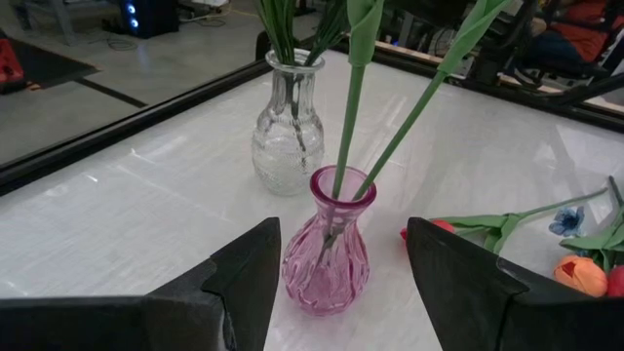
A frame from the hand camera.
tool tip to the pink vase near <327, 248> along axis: 69 mm
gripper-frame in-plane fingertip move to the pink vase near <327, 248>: left by 3 mm, down by 50 mm
